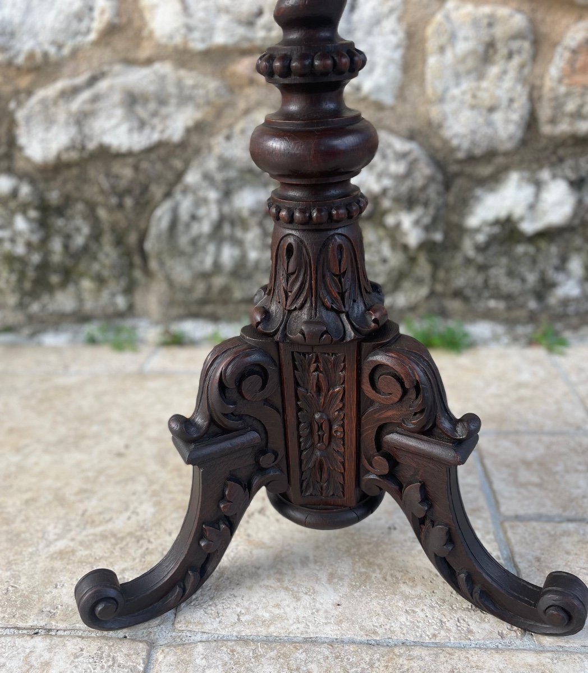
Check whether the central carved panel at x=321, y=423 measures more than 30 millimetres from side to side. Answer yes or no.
Yes.

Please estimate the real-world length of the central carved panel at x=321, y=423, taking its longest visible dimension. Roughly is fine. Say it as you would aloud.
One hundred sixty-one millimetres.

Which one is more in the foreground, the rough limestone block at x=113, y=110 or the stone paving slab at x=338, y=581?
The stone paving slab.

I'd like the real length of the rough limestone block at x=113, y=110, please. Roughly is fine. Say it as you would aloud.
Three hundred twenty-one millimetres.

